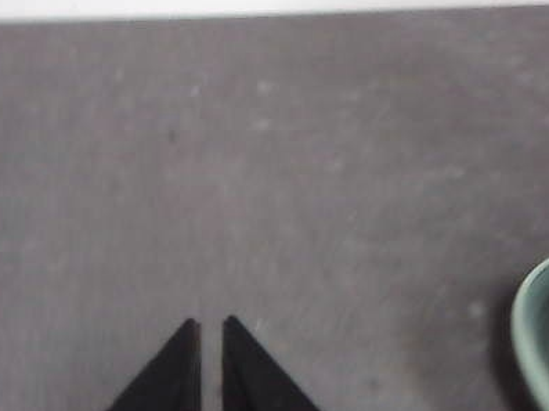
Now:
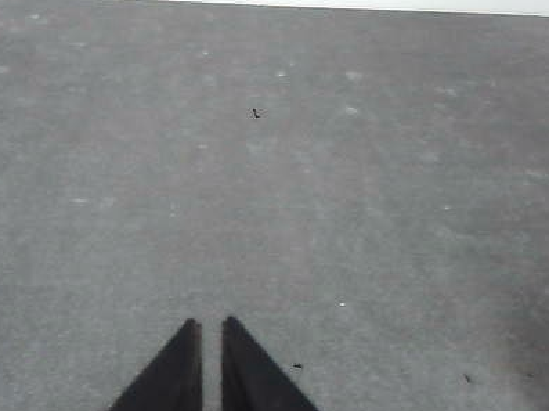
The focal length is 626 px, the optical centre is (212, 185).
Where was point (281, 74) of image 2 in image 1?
[194, 91]
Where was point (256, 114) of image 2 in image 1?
[172, 136]
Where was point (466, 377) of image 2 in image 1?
[372, 382]
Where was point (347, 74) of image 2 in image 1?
[258, 85]
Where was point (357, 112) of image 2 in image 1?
[268, 126]
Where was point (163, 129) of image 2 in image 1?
[82, 161]
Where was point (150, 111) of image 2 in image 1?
[68, 142]
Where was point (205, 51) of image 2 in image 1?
[120, 73]
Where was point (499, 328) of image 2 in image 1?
[400, 331]
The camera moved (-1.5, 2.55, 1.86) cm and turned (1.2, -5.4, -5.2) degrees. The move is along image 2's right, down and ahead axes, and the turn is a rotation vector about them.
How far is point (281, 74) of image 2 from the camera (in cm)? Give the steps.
Match in image 1: (194, 91)
Lens distortion: small
Corrected for the turn = (194, 91) rotated by (-1.2, 5.4, 5.2) degrees = (261, 106)
Disparity in y = 106 - 74 = 32 px
Pixels from centre = 106 - 185 = -79 px
Depth = (focal length × move down - pixels from centre × move ahead) / disparity = (626 × 2.55 - (-79) × 1.86) / 32 = (1596.3 - (-146.94)) / 32 = 1743.24 / 32 = 54.5 cm
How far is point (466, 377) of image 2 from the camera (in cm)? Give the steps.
Match in image 1: (372, 382)
Lens distortion: small
Corrected for the turn = (372, 382) rotated by (-1.2, 5.4, 5.2) degrees = (418, 419)
Disparity in x = 418 - 466 = -48 px
Pixels from centre = 418 - 212 = 206 px
Depth = (focal length × move right - pixels from centre × move ahead) / disparity = (626 × (-1.5) - 206 × 1.86) / (-48) = (-939 - 383.16) / (-48) = -1322.16 / (-48) = 27.5 cm
